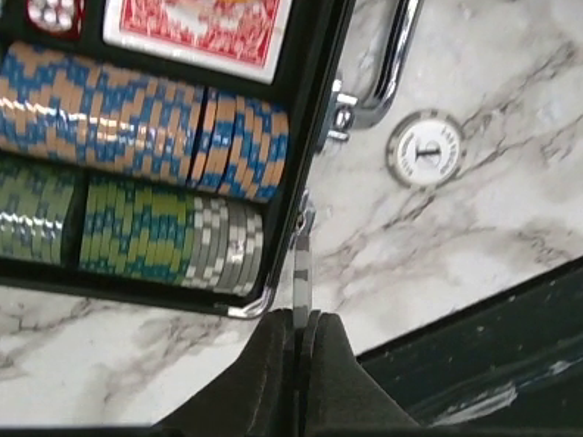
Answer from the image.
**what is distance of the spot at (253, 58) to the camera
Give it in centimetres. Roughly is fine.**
23 cm

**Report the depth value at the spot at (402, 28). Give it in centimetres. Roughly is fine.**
25 cm

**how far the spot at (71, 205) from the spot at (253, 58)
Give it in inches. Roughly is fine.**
4 in

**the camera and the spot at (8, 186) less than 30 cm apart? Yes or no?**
Yes

